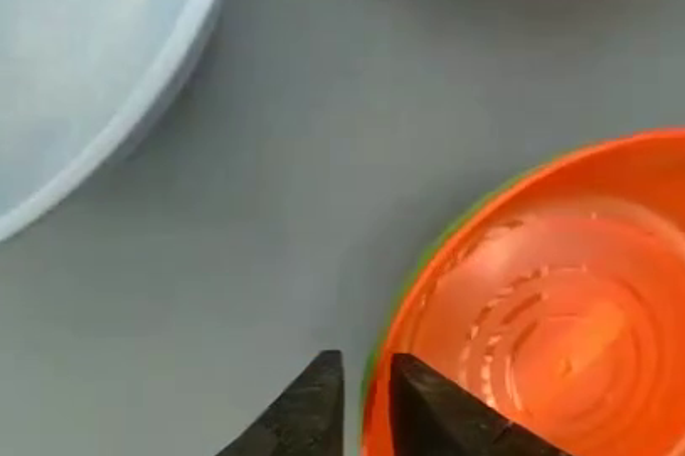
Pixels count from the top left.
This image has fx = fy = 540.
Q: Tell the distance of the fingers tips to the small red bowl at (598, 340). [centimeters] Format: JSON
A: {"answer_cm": 6.8}
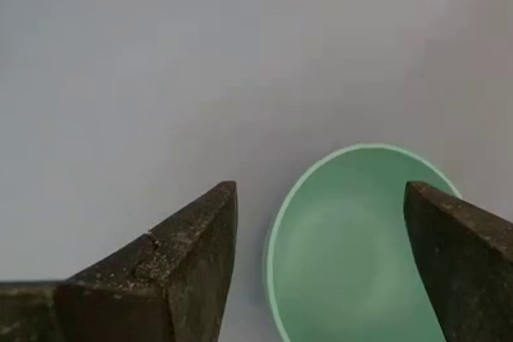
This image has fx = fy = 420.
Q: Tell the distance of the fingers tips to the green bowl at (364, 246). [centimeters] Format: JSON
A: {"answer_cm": 21.7}
